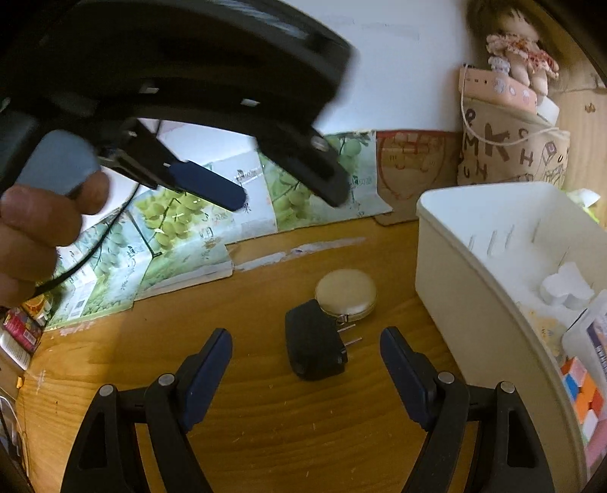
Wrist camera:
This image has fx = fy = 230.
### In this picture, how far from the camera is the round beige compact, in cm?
Around 18.7 centimetres.

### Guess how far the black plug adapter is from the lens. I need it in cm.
Around 14.7 centimetres.

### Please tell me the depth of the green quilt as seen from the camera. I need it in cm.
This image doesn't seem to have a green quilt in it.

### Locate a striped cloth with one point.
This photo doesn't show any striped cloth.

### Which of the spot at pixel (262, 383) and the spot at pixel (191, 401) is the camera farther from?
The spot at pixel (262, 383).

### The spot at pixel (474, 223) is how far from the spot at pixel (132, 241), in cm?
Around 44.2 centimetres.

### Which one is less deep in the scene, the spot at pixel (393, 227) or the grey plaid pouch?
I can't tell, because I don't see any grey plaid pouch.

